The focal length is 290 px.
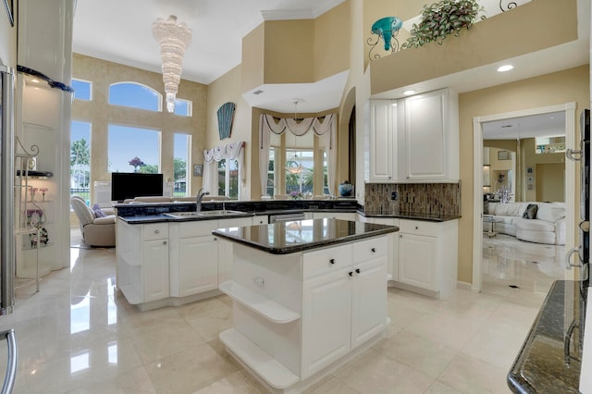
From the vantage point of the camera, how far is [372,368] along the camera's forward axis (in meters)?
1.94

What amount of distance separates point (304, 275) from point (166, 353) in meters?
1.29

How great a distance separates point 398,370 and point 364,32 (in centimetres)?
384

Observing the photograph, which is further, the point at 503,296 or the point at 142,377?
the point at 503,296

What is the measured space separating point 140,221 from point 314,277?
1849 millimetres

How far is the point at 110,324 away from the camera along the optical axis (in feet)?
8.35

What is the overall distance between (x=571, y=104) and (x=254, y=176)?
6.03 m

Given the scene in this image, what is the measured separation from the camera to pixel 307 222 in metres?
2.52

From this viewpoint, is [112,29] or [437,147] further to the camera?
[112,29]

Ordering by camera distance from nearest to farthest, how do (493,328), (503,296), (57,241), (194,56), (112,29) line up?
(493,328) < (503,296) < (57,241) < (112,29) < (194,56)

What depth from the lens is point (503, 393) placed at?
1731 mm

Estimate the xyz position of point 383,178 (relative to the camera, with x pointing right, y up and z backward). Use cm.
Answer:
(112, 23, -372)

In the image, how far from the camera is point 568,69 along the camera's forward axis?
2.81 meters

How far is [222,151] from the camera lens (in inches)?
333

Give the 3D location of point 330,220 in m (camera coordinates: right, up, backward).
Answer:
(0.31, -0.21, -2.58)

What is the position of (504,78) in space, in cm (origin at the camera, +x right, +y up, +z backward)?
(218, 124, -305)

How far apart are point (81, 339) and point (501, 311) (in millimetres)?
3766

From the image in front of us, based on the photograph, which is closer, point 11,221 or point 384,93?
point 11,221

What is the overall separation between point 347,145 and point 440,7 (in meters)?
3.64

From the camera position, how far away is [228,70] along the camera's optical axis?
845 cm

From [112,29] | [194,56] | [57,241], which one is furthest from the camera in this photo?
[194,56]

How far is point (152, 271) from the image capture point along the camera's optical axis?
2.79 meters

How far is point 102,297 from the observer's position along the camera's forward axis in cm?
316
